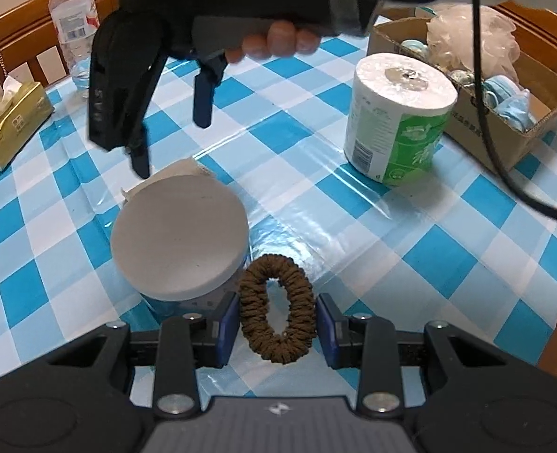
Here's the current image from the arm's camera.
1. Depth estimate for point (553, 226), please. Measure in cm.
31.6 cm.
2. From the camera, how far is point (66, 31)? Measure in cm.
35.8 cm.
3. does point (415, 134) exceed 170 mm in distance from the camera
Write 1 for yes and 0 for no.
1
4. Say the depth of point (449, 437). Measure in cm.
4.7 cm.
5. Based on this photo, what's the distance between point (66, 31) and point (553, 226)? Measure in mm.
668 mm.
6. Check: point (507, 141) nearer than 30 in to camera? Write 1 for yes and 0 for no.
1
